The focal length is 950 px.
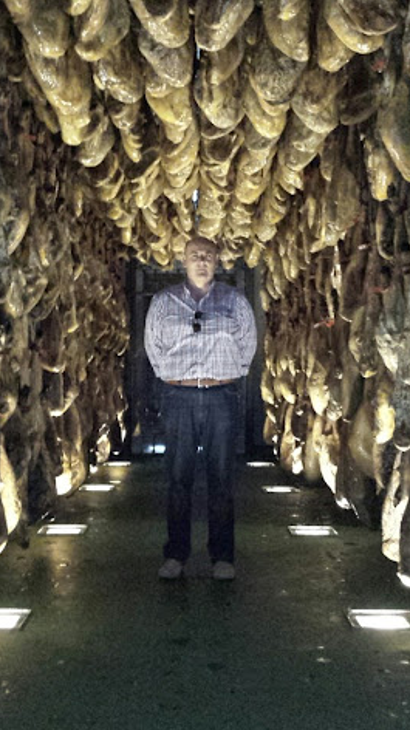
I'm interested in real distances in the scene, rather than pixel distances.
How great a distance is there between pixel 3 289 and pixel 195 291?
995 millimetres

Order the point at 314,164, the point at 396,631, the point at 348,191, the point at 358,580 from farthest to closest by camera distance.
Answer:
the point at 314,164 > the point at 348,191 > the point at 358,580 > the point at 396,631

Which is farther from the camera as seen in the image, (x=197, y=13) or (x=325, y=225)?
(x=325, y=225)

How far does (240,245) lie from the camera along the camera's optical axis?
37.3 feet

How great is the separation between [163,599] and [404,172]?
224cm

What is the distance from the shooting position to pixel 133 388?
11.7m

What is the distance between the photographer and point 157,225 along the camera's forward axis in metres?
9.69

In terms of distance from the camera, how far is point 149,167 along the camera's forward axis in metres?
6.76

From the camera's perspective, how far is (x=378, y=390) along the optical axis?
17.4 ft

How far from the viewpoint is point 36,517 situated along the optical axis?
6.21m

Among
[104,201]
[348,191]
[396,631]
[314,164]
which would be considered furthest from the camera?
[104,201]

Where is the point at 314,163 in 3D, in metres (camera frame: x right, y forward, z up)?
(0.83, 7.08, 1.52)

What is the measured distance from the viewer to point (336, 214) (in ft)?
19.6

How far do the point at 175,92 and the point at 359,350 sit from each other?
72.8 inches

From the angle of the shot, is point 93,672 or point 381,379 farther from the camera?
point 381,379

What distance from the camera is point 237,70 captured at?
16.8 ft

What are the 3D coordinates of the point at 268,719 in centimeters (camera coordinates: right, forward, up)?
(19, 299, -108)

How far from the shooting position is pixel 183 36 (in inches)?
168

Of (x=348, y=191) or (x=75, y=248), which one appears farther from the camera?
(x=75, y=248)

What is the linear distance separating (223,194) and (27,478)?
3.60 metres

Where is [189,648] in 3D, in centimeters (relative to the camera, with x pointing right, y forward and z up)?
(-6, 368, -106)

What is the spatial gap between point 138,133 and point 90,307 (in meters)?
2.85

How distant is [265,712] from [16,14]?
9.25 feet
